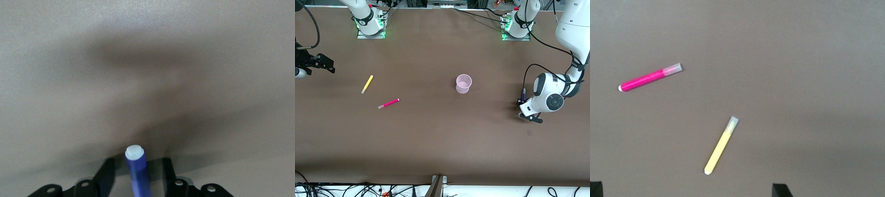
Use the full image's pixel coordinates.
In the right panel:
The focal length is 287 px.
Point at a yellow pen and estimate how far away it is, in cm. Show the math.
Position in the image: (721, 146)
Edges: (706, 174), (734, 117)
Apparent size = sqrt((734 - 706)**2 + (174 - 117)**2) = 64 px
True size ~ 13.4 cm
Depth = focal length * true size / apparent size = 287 * 13.4 / 64 = 60.1 cm
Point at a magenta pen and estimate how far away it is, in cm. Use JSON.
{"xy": [651, 78], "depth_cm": 56.8}
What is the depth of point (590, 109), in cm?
58.8
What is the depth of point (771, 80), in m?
0.560
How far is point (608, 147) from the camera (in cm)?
59.9
